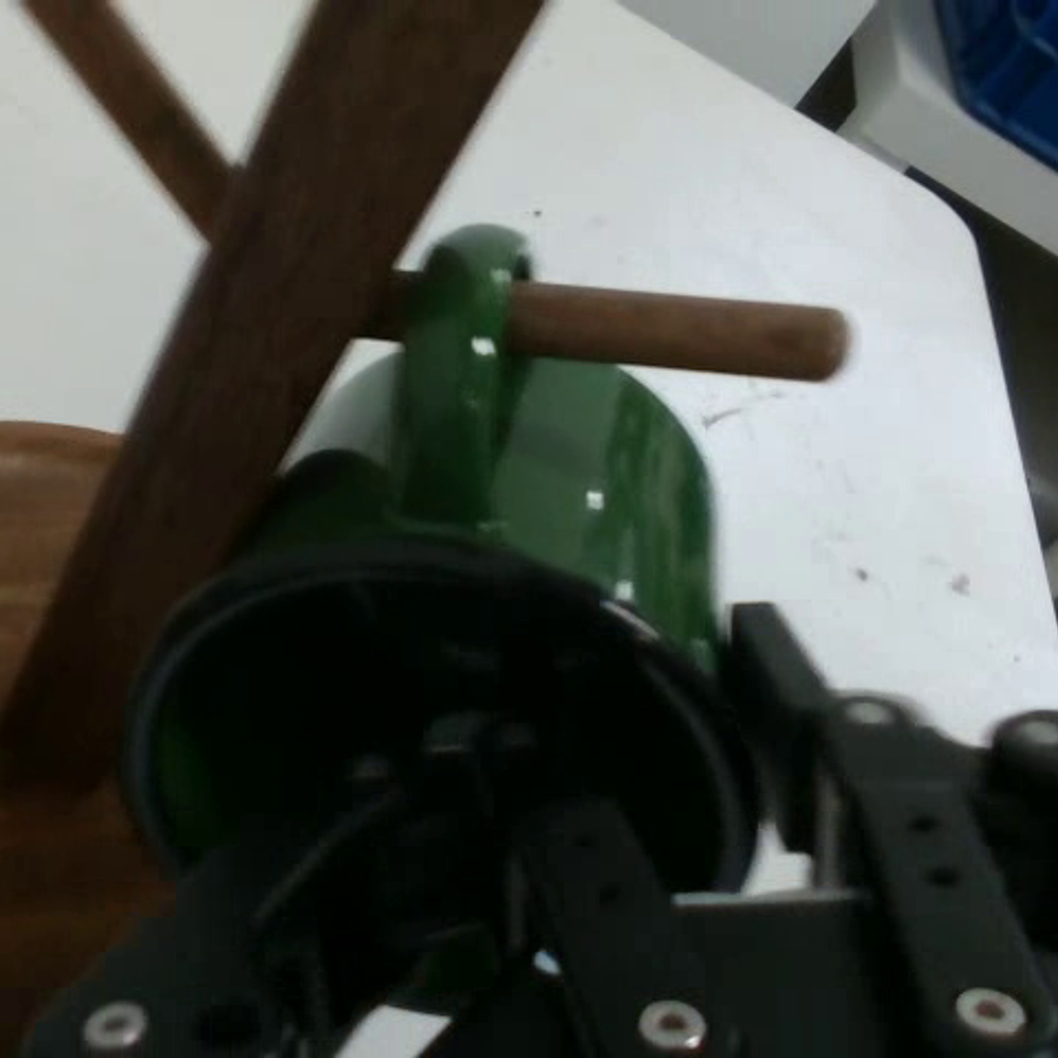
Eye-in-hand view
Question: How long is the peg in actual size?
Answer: 43 millimeters

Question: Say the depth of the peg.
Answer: 169 millimeters

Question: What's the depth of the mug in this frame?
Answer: 181 millimeters

